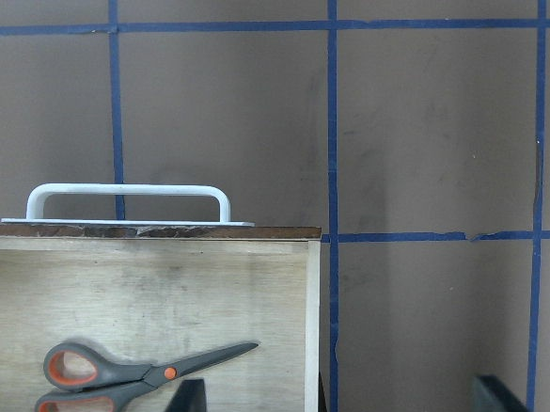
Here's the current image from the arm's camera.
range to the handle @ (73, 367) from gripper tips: 32.7 centimeters.
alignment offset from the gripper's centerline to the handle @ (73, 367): Left by 21.9 centimeters, then down by 9.0 centimeters.
